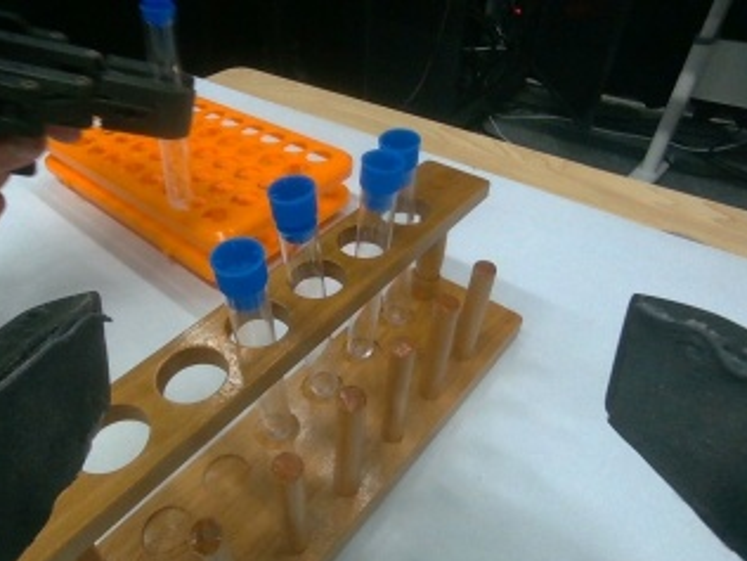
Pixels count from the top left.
Is the glossy wooden rack at (112, 510) or is the blue cap at (291, 190) the farther one from the camera?
The blue cap.
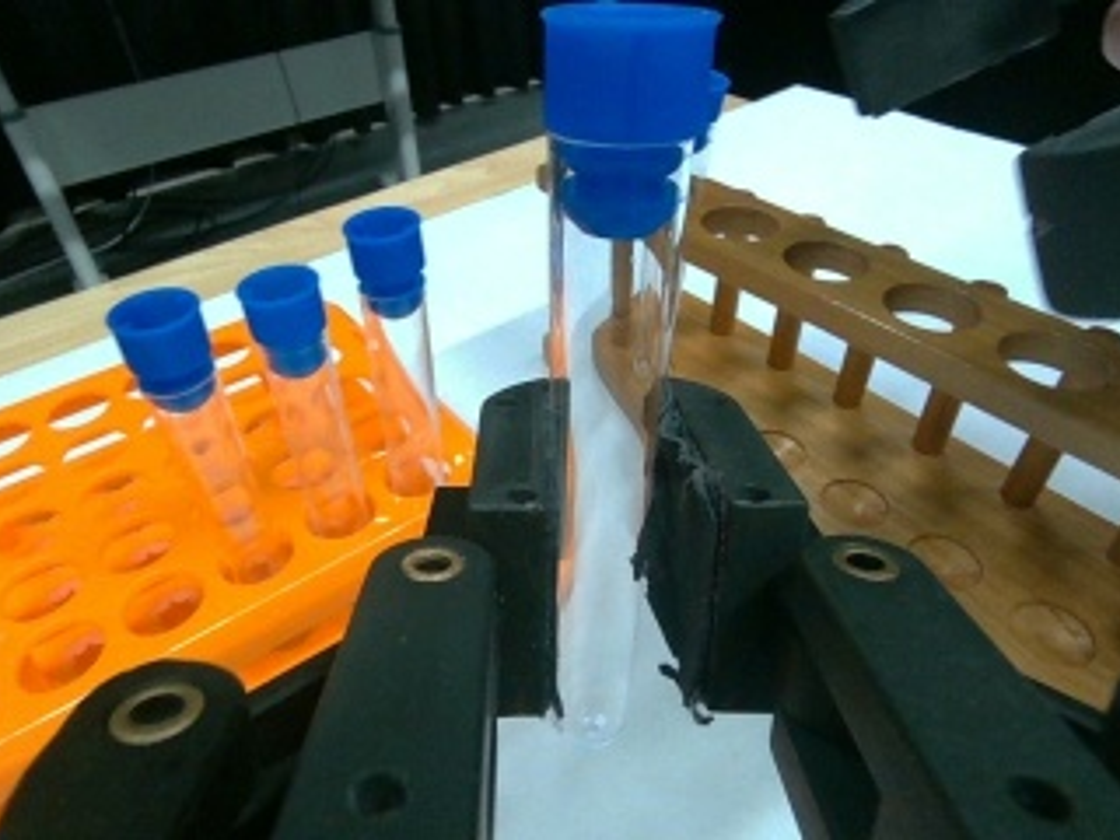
Is the blue cap at (152, 320) or is the orange plastic rack the farther one from the camera?
The orange plastic rack.
